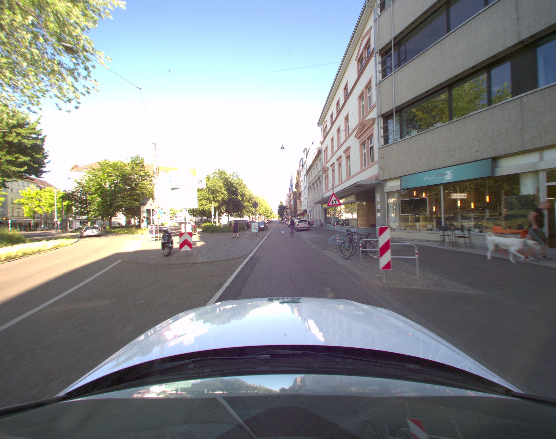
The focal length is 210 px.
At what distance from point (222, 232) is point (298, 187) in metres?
44.8

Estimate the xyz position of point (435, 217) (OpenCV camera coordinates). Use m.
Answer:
(8.82, -0.06, 11.97)

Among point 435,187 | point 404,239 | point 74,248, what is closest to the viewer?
point 404,239

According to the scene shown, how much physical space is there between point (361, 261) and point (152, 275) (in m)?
6.56

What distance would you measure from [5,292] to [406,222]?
52.5ft

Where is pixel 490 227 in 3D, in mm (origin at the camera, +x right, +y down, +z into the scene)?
(7689, 332, 7658)

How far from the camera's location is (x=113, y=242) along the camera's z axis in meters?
17.2

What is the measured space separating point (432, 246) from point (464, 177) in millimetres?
3227

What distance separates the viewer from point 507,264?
18.8ft

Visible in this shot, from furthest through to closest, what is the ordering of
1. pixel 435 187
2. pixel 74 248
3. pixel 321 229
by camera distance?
pixel 321 229, pixel 74 248, pixel 435 187

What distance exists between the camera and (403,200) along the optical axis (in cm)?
1194

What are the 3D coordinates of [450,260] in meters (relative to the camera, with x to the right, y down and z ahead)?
(5.25, 1.31, 6.47)

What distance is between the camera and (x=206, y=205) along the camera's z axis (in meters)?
30.0

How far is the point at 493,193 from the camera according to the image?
12712 mm

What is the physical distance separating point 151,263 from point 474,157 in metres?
13.5

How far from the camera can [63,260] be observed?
9152 millimetres

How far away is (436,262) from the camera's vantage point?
252 inches

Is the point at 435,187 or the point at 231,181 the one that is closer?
the point at 435,187

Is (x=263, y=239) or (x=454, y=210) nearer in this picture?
(x=454, y=210)

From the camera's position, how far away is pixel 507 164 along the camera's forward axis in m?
8.06

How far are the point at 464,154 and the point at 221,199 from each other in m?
27.3

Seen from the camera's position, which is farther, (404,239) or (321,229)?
(321,229)

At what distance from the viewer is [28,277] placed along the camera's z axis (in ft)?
19.8
